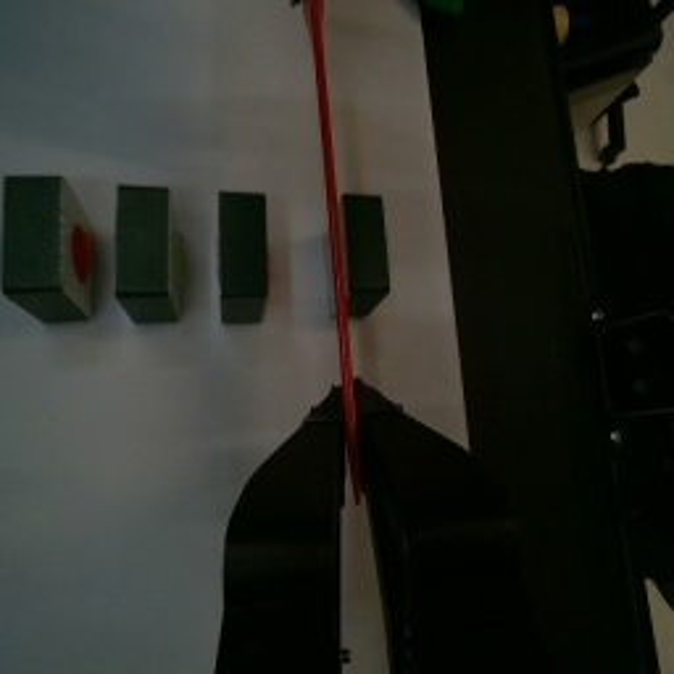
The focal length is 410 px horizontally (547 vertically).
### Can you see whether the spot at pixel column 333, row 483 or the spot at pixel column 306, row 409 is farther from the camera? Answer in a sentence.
It's the spot at pixel column 306, row 409.

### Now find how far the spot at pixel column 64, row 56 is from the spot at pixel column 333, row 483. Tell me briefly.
~0.233 metres

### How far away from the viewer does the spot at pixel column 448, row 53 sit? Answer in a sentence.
That's 0.263 metres.

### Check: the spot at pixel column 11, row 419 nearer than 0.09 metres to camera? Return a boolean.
False

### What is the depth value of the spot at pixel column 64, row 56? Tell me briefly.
0.211 metres.

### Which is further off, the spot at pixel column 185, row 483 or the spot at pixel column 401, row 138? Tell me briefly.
The spot at pixel column 401, row 138.

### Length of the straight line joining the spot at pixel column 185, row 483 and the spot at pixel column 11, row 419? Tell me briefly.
roughly 0.077 metres

